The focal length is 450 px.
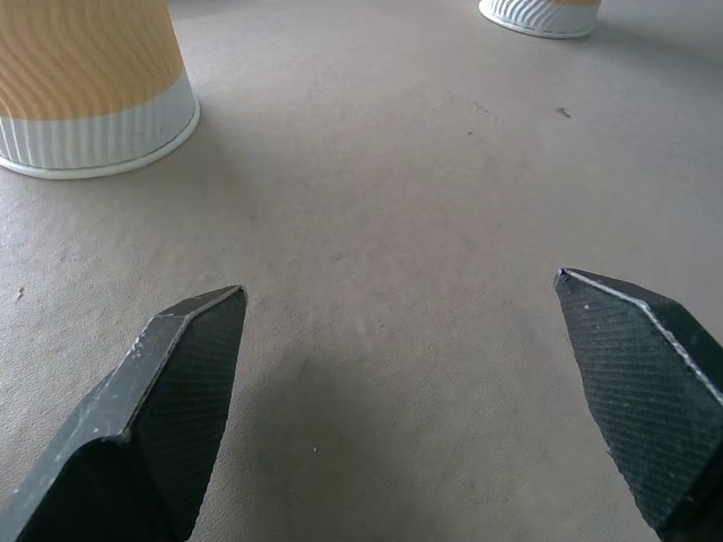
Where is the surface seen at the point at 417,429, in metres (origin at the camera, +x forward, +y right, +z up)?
(0.103, 0.012, -0.036)

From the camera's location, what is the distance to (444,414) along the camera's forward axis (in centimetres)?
10.6

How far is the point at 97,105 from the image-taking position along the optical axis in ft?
0.45

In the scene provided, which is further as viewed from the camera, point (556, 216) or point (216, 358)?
point (556, 216)

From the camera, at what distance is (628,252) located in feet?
0.49

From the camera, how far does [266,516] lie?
87 mm

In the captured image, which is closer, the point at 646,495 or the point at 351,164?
the point at 646,495

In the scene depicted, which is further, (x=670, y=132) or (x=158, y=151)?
(x=670, y=132)

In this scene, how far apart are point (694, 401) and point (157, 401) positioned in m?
0.07

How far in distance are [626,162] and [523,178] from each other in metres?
0.05

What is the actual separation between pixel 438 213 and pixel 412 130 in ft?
0.17

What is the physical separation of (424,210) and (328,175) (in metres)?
0.04

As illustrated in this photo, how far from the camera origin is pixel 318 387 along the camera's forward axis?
0.352 feet

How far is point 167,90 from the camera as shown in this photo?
15.4 cm

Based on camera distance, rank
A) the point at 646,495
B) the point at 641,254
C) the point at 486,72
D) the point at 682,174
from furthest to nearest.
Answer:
the point at 486,72 → the point at 682,174 → the point at 641,254 → the point at 646,495

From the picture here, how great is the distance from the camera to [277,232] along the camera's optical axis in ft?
0.46

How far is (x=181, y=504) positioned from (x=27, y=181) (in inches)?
5.14

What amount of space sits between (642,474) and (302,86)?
0.19m

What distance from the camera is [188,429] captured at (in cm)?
7.0

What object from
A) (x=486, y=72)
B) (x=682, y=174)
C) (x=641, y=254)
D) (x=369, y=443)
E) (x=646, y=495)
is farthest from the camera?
(x=486, y=72)

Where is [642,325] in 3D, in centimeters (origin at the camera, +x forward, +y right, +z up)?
(7.1, 4.5, -0.9)

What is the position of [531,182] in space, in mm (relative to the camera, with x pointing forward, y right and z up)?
(170, 64, 34)

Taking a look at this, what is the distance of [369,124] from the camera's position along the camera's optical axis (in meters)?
0.19
